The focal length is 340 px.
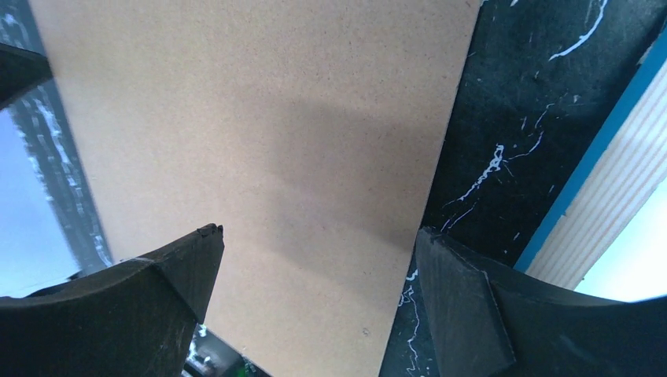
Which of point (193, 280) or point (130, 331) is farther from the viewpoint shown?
point (193, 280)

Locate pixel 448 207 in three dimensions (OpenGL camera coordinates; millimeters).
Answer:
(46, -6, -138)

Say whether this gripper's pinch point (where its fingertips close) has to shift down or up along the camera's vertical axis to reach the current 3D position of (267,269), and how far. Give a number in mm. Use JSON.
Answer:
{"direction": "down", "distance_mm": 33}

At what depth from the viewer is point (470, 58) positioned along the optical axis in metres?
0.11

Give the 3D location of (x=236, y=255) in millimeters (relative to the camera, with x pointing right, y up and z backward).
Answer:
(-67, -44, -234)

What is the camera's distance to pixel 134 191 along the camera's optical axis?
0.909 feet

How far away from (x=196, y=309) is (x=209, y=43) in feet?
0.41

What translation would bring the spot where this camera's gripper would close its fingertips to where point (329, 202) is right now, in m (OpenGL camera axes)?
(0.006, 0.013, -0.019)

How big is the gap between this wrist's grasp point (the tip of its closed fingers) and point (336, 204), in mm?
23

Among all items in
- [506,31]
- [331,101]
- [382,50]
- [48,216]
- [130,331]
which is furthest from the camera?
[48,216]

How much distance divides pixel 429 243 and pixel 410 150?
1.45 inches

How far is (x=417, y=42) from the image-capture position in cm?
11.7

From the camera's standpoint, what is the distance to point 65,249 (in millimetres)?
477

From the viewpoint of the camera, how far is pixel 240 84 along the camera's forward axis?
16.9 cm

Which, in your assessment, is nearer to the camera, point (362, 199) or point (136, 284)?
point (136, 284)

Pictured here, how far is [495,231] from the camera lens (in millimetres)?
131

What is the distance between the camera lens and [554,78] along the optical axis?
102mm

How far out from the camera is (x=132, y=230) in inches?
12.20

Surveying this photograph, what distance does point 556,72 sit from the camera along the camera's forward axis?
101mm

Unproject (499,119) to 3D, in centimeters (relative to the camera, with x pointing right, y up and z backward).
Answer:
(5.6, 2.5, -11.5)

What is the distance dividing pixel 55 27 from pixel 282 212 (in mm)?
212

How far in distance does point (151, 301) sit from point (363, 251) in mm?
101

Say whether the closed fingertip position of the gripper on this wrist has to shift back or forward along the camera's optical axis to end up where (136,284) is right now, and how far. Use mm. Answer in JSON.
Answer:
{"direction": "back", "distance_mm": 66}

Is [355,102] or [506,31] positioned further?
[355,102]

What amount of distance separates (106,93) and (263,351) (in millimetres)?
225

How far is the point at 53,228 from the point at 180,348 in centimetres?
47.9

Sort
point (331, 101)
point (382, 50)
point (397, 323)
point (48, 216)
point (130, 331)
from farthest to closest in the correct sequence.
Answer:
1. point (48, 216)
2. point (397, 323)
3. point (331, 101)
4. point (382, 50)
5. point (130, 331)
